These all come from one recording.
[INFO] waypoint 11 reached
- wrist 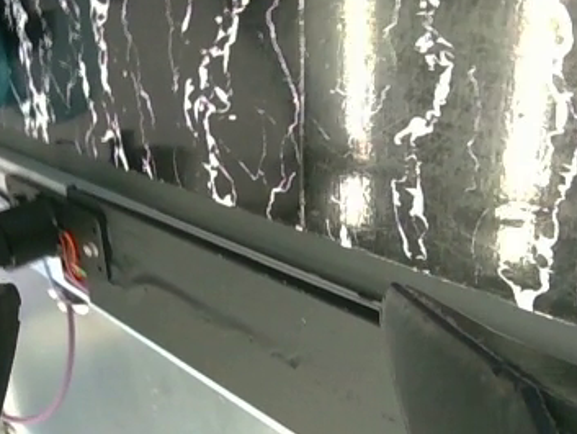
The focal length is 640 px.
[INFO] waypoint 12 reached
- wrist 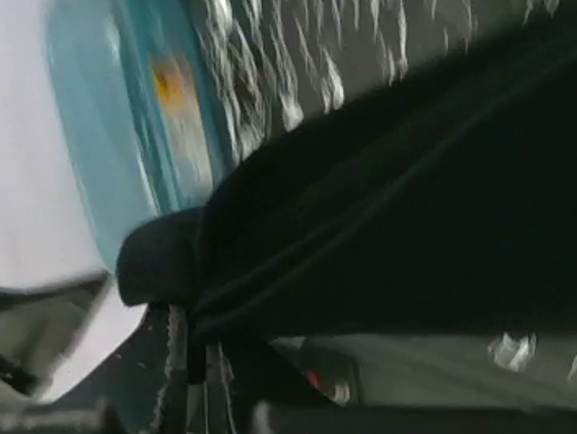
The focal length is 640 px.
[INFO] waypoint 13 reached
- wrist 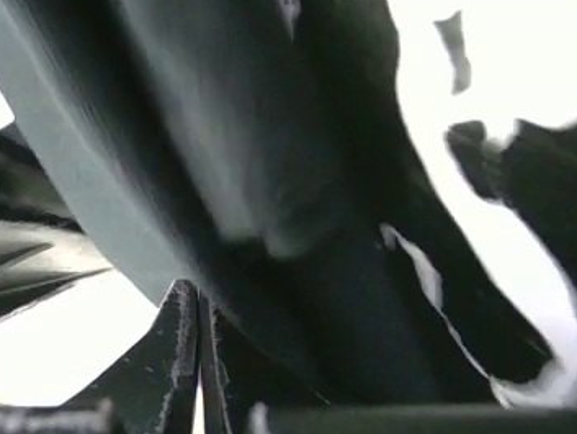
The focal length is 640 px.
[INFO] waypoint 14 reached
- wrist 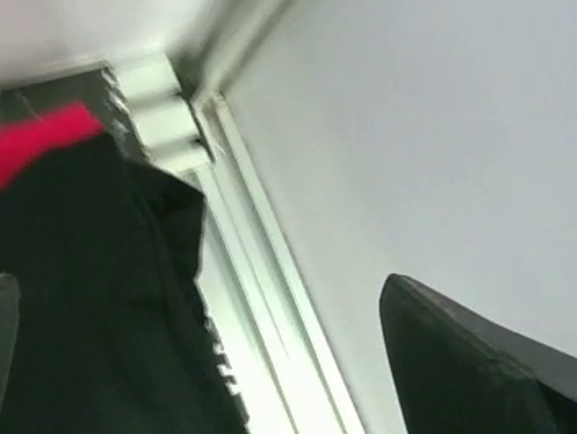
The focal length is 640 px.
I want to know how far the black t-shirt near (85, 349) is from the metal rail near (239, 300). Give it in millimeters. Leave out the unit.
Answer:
118
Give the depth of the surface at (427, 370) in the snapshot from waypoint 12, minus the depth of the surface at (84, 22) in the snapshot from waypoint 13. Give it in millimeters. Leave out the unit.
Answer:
412
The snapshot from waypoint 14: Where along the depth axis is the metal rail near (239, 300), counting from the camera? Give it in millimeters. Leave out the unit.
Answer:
357
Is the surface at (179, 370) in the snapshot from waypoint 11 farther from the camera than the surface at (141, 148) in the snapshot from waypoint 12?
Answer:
No
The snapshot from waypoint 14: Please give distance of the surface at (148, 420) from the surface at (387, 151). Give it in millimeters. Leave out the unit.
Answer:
148
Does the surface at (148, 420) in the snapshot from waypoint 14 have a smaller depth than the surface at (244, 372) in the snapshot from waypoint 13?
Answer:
No
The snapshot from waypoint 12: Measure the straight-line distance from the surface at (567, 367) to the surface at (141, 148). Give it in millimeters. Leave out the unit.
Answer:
431
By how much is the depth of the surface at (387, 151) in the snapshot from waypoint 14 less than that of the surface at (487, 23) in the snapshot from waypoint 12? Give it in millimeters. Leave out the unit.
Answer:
141
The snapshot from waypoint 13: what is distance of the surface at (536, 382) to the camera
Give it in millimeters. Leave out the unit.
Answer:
81
